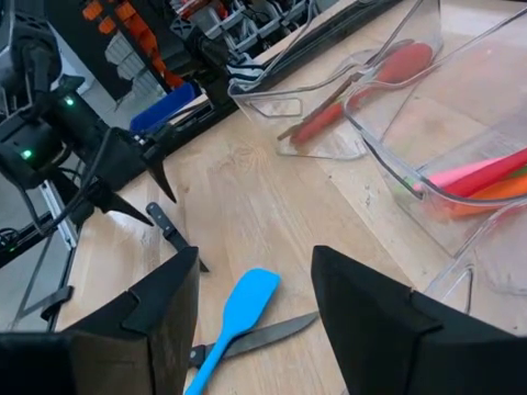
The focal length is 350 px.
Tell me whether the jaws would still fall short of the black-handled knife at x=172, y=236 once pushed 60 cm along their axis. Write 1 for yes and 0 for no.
0
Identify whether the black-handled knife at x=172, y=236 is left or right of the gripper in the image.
Left
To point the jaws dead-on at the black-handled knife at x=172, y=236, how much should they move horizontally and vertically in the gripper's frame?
Left by 7.5 cm; down by 15.8 cm
